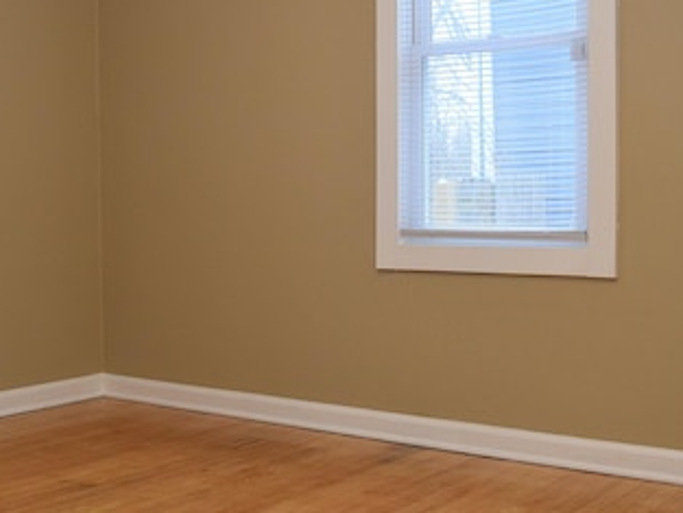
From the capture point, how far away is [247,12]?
16.2ft

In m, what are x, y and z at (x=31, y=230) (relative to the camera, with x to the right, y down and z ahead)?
(-1.42, -0.12, 5.09)

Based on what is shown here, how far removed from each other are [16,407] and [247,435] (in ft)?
3.74

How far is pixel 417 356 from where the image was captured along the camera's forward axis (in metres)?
4.52

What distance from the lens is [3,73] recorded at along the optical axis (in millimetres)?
4942

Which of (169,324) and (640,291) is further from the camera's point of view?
(169,324)

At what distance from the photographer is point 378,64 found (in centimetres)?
454

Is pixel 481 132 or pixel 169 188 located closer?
pixel 481 132

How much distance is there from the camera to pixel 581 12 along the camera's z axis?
161 inches

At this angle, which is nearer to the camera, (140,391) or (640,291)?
(640,291)

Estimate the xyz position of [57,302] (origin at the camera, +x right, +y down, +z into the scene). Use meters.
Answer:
(-1.33, 0.22, 5.22)

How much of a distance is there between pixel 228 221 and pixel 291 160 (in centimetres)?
44

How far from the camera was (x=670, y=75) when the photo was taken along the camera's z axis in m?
3.91

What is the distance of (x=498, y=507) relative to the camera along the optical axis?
3638 mm

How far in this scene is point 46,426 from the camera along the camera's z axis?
15.7 ft

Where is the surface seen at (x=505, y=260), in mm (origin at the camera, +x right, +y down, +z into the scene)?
(603, 16, 4258)

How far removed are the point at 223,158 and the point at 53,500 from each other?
1905 mm

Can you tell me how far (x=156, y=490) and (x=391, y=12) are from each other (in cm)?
206

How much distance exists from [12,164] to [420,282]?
1927mm

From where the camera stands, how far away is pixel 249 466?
414 cm

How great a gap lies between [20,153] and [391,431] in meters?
2.07
